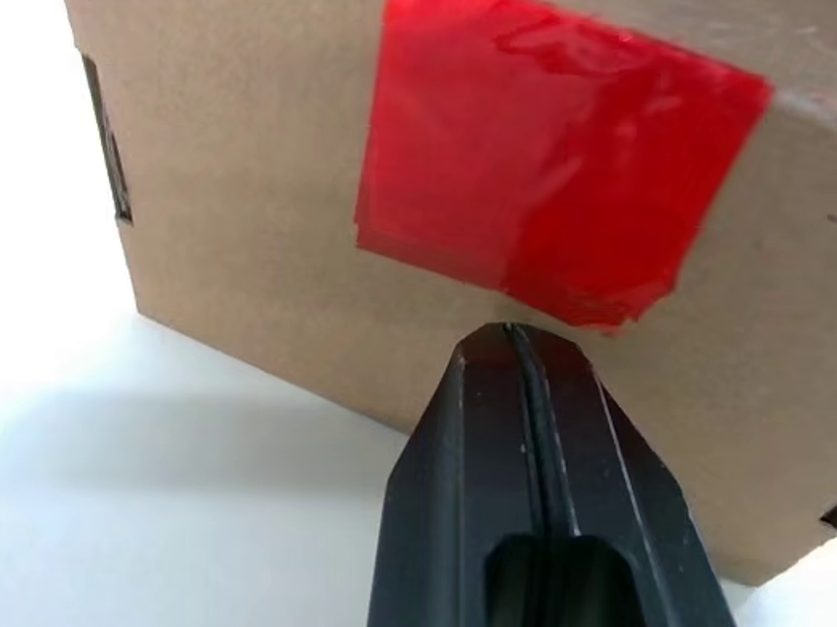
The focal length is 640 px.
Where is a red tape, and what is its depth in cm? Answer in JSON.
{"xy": [545, 226], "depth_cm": 7.8}
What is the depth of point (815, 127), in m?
0.062
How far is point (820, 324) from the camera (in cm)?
7.6
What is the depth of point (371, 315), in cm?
10.2
